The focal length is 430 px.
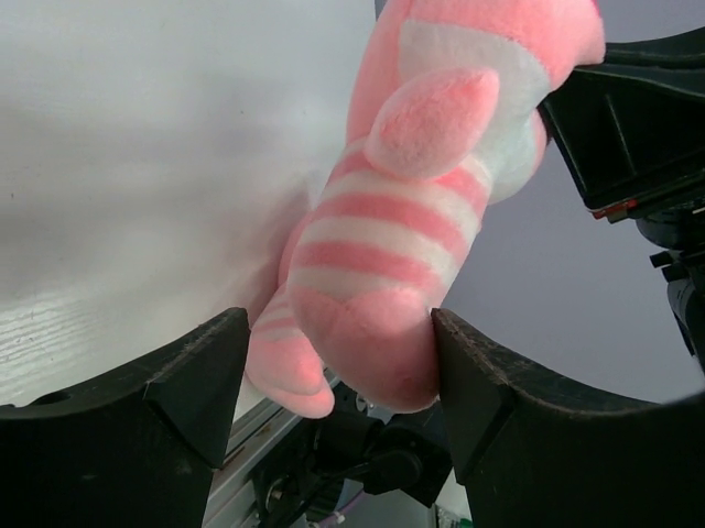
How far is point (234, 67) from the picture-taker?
0.332 meters

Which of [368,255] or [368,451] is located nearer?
[368,255]

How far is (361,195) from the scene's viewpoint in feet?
0.458

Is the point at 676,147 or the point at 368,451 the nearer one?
the point at 676,147

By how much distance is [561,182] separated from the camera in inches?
22.59

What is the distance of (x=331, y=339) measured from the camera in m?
0.134

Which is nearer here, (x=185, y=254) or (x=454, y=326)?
(x=454, y=326)

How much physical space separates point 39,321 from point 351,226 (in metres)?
0.181

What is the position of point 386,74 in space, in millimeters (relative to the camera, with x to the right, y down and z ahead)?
(10, -65, 141)

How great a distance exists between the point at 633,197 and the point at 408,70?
0.143 m

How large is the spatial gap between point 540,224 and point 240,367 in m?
0.553

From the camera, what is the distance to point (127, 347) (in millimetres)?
258

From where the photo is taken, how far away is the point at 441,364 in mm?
131

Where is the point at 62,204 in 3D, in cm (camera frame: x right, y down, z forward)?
(-15.3, -3.5, 22.3)

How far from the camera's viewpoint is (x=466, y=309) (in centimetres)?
67.8

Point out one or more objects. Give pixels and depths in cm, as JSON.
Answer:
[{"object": "toy", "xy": [386, 253], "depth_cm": 13.1}]

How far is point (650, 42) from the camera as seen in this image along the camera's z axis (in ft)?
0.597

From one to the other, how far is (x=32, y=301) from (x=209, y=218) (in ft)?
0.420
